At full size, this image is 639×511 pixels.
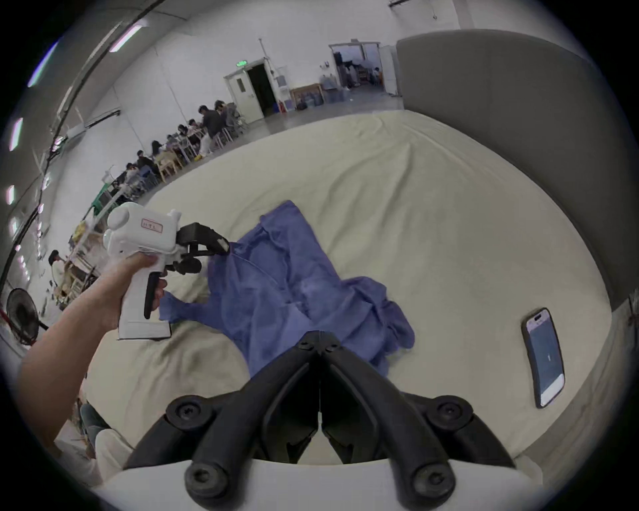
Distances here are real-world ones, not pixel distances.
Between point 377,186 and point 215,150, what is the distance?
5085mm

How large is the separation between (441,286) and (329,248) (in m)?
0.188

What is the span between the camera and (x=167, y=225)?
248mm

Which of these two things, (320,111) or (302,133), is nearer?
(302,133)

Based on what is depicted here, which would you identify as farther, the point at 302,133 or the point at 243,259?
the point at 302,133

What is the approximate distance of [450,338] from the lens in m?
0.188

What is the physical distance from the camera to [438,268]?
0.249 metres

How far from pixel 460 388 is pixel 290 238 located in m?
0.346

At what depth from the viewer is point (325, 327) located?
22.6cm

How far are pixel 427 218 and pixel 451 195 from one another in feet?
0.359

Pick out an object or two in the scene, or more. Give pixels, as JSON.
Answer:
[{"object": "phone", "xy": [541, 356]}, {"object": "grey wall panel", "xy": [518, 114]}]

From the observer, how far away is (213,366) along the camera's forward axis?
0.752 feet

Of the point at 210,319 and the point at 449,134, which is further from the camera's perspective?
the point at 449,134

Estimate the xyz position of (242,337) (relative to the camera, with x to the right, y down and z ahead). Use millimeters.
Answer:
(-114, 121, 250)

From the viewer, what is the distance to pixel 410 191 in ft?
1.212

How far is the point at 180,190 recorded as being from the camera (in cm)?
83.5

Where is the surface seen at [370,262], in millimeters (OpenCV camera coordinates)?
(78, 10, 286)

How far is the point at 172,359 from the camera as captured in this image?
0.245 metres
